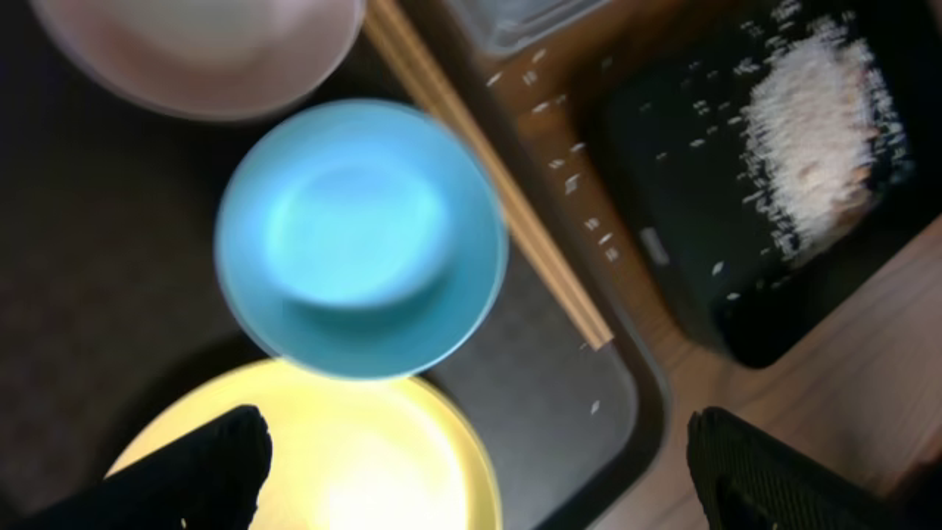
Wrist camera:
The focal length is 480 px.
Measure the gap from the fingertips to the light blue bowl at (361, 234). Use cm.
16.8 centimetres.
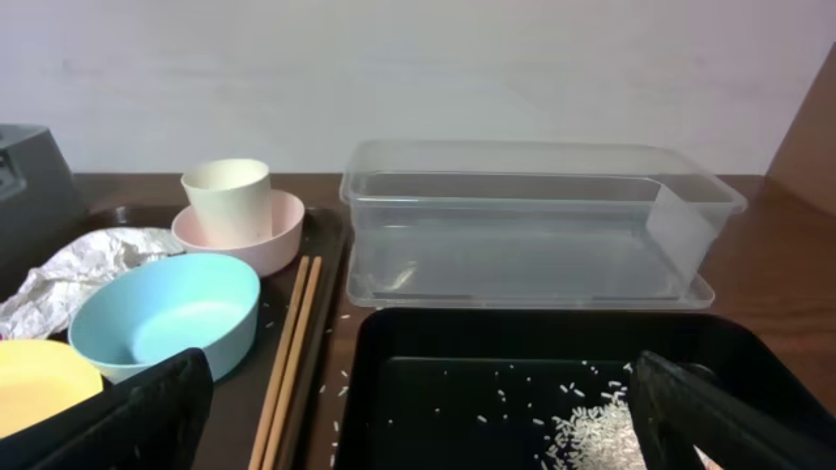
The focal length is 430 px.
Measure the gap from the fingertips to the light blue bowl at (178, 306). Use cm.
31.5 centimetres.
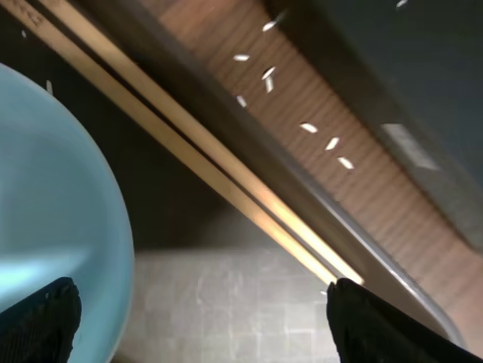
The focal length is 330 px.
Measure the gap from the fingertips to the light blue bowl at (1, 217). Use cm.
9.3 centimetres.
